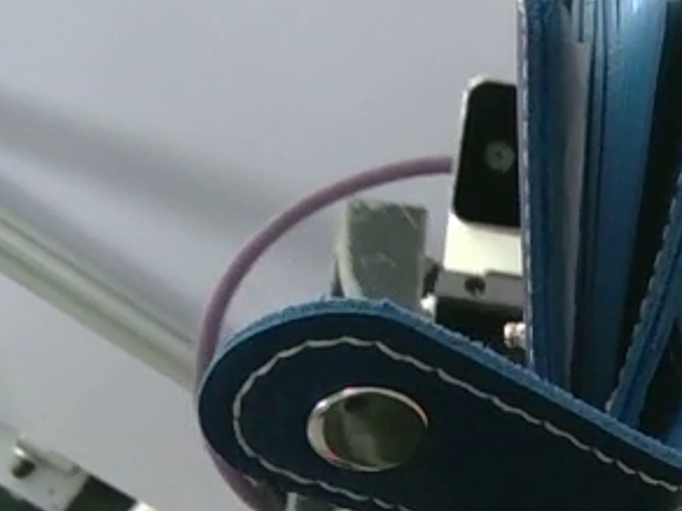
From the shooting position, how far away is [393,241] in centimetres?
25.2

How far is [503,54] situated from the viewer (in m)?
0.706

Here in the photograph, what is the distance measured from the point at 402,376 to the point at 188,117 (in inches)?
28.50

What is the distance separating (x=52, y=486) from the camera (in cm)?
125.2

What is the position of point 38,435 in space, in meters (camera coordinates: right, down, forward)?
(-0.299, 0.187, 1.121)

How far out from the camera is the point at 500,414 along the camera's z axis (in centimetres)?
8.4

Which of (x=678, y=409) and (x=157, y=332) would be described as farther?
(x=157, y=332)

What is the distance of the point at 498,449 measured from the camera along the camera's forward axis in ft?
0.283

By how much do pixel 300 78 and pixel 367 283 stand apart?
1.756ft

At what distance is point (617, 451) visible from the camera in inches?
3.41

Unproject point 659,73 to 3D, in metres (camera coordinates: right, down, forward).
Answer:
(0.031, -0.018, 0.097)

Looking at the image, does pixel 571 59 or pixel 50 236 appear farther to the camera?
pixel 50 236

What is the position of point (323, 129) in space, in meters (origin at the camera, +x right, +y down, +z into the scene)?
(-0.008, -0.088, 0.764)

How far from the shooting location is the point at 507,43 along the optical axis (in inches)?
27.63

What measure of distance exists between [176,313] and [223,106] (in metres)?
0.178

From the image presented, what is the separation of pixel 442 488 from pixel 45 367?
102.4 centimetres

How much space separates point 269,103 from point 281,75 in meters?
0.023

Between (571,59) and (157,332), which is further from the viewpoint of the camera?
(157,332)

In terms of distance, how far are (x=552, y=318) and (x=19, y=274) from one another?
781 millimetres

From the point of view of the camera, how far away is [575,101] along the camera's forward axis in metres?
0.099

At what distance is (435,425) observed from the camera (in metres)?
0.085
